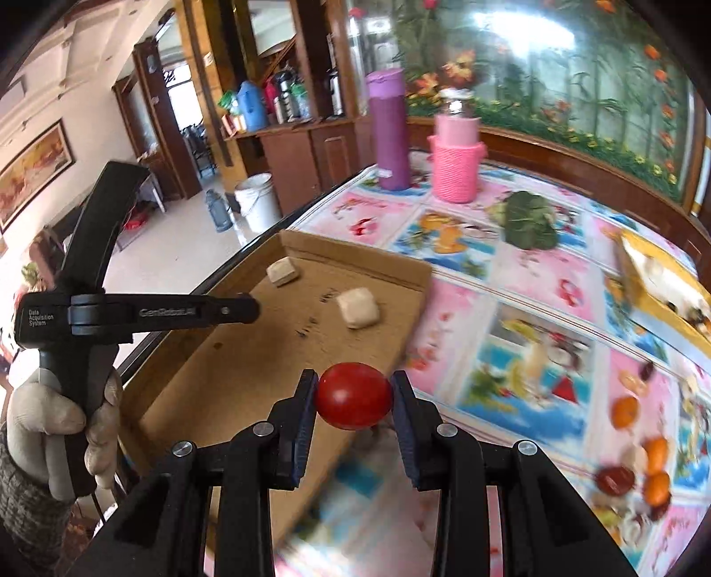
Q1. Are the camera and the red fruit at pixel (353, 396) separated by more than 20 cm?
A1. No

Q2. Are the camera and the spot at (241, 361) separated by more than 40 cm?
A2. No

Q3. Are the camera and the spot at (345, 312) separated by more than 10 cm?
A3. Yes

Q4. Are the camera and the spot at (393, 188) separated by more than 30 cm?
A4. Yes

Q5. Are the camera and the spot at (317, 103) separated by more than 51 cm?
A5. Yes

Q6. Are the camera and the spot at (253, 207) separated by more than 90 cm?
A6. Yes

